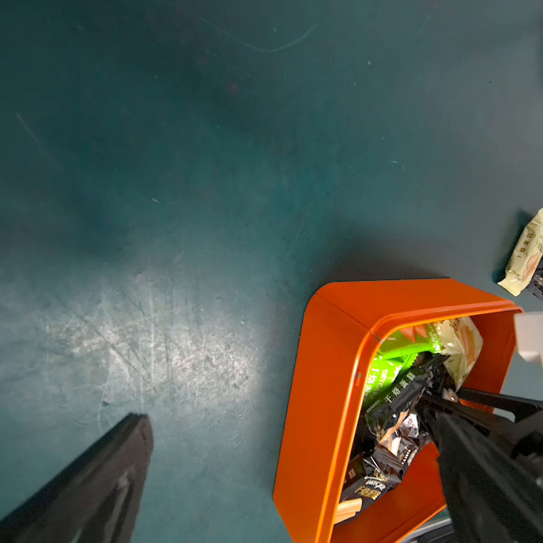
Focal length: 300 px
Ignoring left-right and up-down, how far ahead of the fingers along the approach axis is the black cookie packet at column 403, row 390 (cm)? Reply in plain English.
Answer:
The along-axis distance from the fingertips to the black cookie packet at column 403, row 390 works out to 9.4 cm.
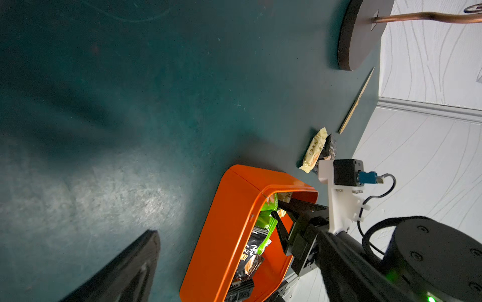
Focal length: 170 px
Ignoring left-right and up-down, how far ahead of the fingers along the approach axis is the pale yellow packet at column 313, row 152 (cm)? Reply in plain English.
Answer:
The along-axis distance from the fingertips to the pale yellow packet at column 313, row 152 works out to 22.8 cm.
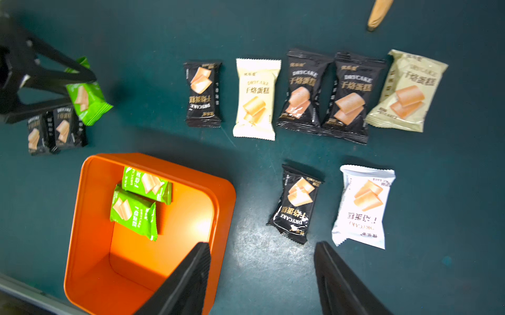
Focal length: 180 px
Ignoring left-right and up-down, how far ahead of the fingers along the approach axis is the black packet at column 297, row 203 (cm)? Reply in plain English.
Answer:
The along-axis distance from the fingertips to the black packet at column 297, row 203 works out to 10.4 cm.
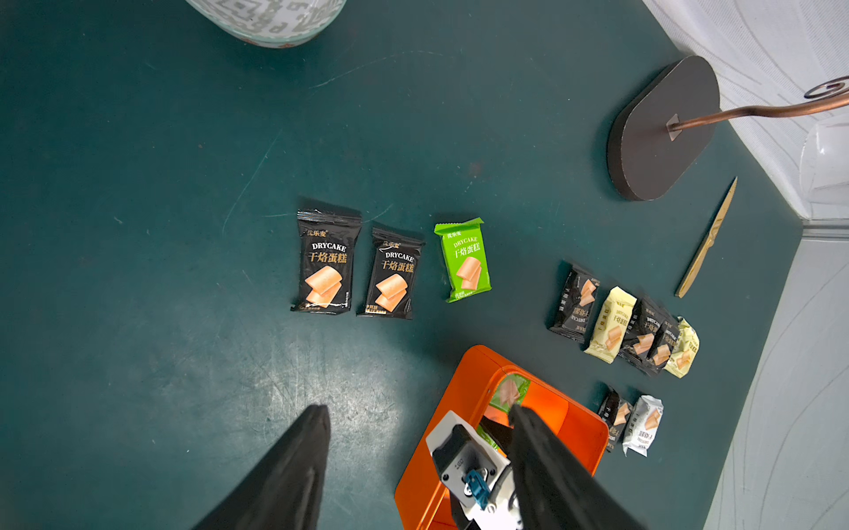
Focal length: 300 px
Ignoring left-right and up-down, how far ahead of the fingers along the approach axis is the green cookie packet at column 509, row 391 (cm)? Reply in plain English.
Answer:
The along-axis distance from the fingertips to the green cookie packet at column 509, row 391 works out to 16.6 cm.
